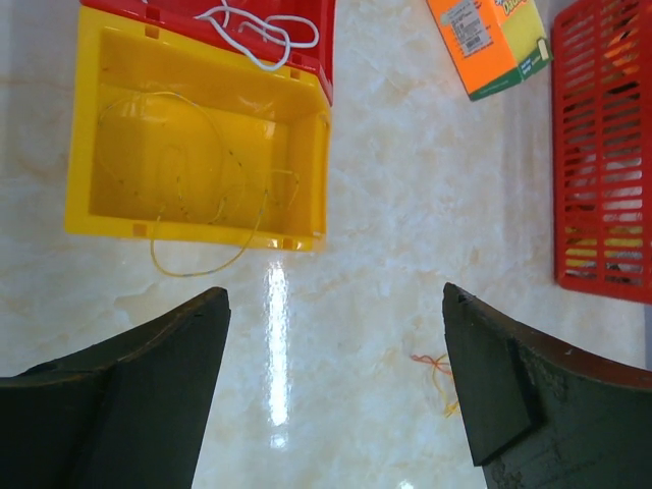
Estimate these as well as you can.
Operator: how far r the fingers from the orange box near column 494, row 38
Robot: 38.0 cm.
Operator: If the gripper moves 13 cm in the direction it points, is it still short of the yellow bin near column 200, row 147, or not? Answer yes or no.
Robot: Yes
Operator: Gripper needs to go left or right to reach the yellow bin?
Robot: Left, no doubt.
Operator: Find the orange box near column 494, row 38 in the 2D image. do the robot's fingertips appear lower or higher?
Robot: The robot's fingertips are lower in the 2D image.
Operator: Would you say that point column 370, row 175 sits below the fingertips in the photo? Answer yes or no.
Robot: No.
